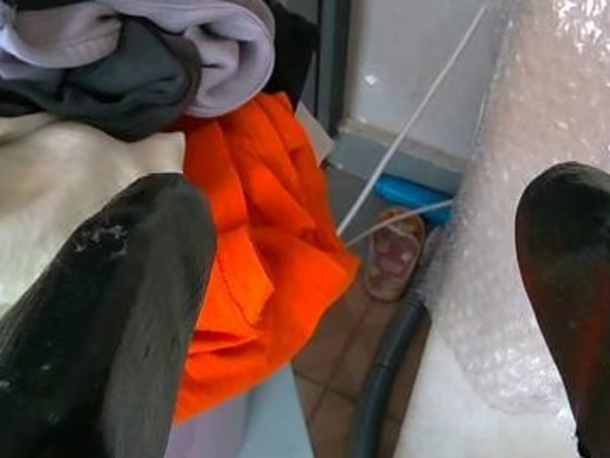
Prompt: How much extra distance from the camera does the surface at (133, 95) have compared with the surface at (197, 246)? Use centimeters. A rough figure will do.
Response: 19 cm

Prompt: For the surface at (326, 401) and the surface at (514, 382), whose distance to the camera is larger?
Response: The surface at (326, 401)

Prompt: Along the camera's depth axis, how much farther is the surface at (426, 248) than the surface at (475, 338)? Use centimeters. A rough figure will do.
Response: 65 cm

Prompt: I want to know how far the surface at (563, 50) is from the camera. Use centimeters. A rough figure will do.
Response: 28 cm

